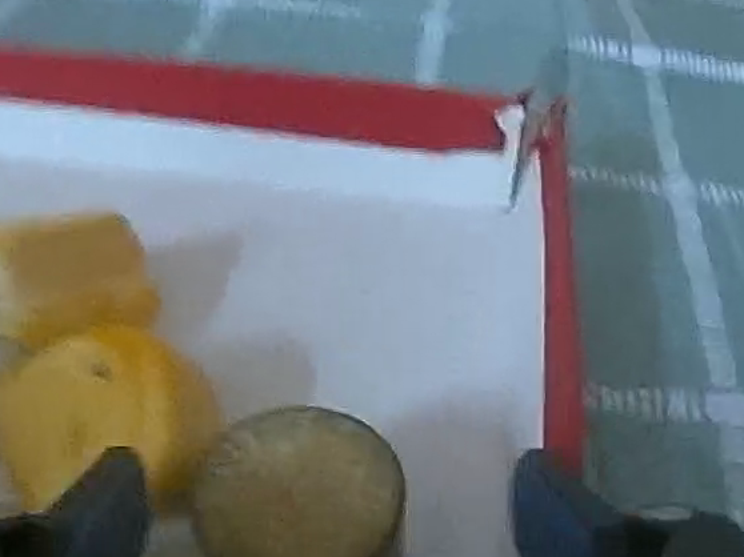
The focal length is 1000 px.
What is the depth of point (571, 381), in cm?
18.8
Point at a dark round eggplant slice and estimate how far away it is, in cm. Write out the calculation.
Position in the image: (300, 520)
Endpoints: (191, 515), (404, 528)
Apparent span = sqrt((404 - 191)**2 + (528 - 515)**2) = 213 px
True span ~ 3.6 cm
Distance = focal length * true span / apparent span = 1000 * 3.6 / 213 = 16.9 cm
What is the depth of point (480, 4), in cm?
44.0
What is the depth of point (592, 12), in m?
0.443
